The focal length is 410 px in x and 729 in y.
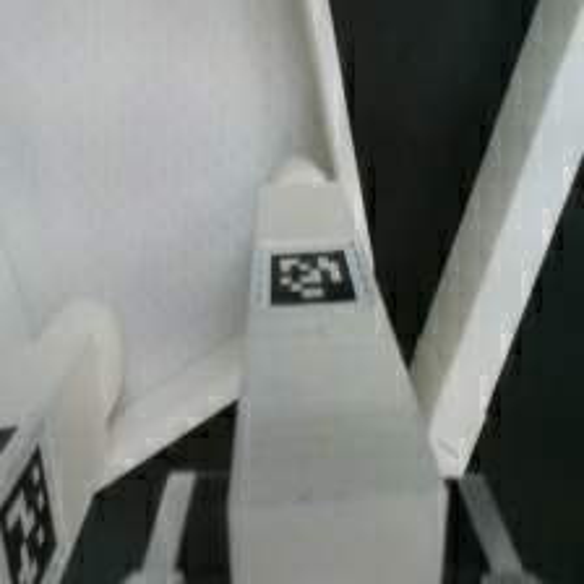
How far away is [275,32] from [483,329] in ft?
0.367

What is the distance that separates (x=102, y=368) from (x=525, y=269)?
0.583 ft

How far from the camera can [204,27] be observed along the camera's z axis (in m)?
0.171

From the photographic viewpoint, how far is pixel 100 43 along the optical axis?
0.170 metres

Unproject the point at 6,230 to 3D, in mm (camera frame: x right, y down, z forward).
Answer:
(-126, -14, 180)

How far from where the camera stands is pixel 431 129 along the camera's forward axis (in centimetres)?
18.7

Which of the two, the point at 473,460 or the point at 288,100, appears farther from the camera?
the point at 473,460

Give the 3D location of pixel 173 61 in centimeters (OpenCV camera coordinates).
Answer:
(-5.1, -5.3, 17.3)

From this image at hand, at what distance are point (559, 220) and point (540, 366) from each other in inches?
1.69

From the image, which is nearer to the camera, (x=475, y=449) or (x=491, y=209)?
(x=491, y=209)

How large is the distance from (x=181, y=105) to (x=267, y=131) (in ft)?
0.121

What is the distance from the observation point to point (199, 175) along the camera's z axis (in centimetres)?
18.1

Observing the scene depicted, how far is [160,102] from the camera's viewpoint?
0.574 ft

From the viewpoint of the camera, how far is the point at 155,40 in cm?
17.1

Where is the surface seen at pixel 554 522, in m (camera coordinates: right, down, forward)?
(0.143, 0.073, 0.229)

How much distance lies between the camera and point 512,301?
0.560ft

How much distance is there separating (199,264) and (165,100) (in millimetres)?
42

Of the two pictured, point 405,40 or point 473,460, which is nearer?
point 405,40

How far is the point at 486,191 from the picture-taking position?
0.183 meters

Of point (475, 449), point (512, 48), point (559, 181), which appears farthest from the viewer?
point (475, 449)

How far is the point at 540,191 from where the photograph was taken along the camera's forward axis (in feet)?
0.538

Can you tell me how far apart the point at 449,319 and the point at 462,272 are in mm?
13

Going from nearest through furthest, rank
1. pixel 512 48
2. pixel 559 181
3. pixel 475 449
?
pixel 559 181 < pixel 512 48 < pixel 475 449
